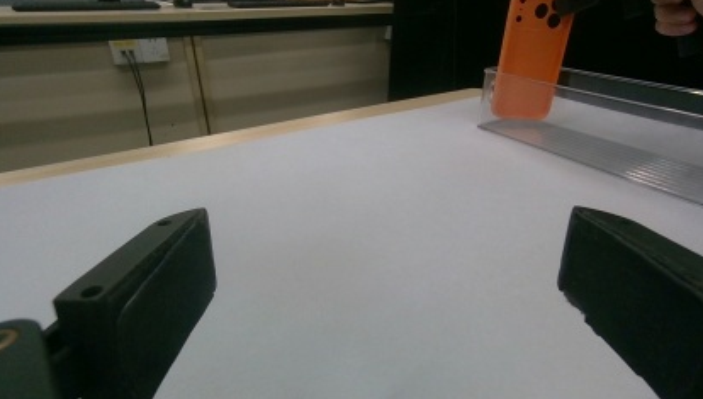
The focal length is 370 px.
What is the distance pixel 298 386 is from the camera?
0.567ft

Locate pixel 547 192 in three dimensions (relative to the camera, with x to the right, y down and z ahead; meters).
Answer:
(0.179, -0.006, 0.336)

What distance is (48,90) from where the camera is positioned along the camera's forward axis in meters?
1.128

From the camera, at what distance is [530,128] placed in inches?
16.78

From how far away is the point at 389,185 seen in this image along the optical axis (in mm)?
343

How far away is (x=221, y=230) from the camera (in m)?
0.279

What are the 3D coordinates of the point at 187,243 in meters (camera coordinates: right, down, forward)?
(-0.036, 0.010, 0.081)

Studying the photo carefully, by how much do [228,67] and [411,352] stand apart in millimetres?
1476

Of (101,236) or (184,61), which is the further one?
(184,61)

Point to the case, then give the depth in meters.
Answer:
(528, 60), 0.454 meters

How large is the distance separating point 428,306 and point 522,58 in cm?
37.6

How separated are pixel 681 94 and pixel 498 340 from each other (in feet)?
1.177

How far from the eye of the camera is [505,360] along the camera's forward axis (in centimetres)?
18.5

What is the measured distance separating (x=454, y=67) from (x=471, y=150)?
1.233 metres

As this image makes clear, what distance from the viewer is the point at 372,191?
13.22 inches

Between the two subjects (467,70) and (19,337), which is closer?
(19,337)

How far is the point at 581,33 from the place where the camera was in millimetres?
1026

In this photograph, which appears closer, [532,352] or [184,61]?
[532,352]
